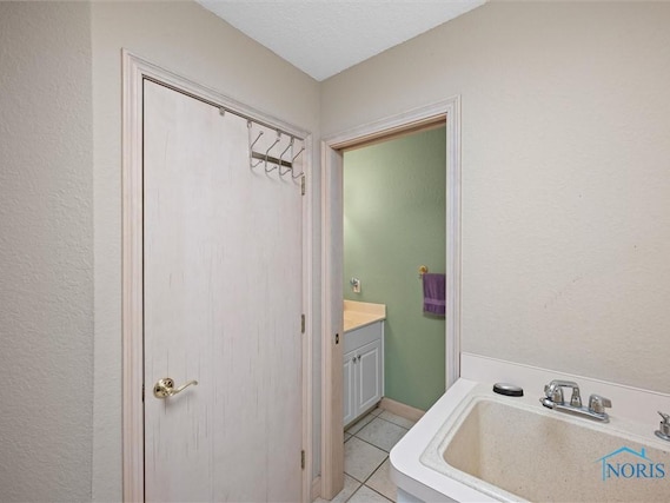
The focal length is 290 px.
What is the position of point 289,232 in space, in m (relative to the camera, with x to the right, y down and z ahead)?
(-0.23, -0.10, 1.50)

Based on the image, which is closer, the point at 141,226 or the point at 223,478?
the point at 141,226

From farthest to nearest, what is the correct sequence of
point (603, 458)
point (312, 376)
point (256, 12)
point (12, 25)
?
point (312, 376)
point (256, 12)
point (12, 25)
point (603, 458)

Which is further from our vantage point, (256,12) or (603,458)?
(256,12)

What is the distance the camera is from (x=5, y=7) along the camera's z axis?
3.15 feet

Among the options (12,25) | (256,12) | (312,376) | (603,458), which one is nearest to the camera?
(603,458)

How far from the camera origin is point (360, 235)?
8.96 feet

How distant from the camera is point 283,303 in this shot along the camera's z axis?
4.85 feet

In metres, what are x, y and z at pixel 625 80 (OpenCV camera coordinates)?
(0.92, -0.54, 0.85)

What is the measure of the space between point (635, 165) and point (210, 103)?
152 cm

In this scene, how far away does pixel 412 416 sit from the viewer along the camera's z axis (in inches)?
93.8

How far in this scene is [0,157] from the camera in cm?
95

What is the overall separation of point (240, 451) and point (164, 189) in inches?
45.6

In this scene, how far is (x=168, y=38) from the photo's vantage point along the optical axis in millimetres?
1074

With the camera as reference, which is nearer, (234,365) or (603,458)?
(603,458)

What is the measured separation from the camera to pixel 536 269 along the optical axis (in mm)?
1004

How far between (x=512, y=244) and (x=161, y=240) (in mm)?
1293

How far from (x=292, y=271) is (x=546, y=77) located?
1341 millimetres

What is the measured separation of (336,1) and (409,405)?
2713 mm

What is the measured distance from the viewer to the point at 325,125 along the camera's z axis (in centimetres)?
166

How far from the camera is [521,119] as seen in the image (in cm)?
103

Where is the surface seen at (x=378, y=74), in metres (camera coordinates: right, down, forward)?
(0.23, -0.90, 1.43)

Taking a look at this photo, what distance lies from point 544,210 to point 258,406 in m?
1.47
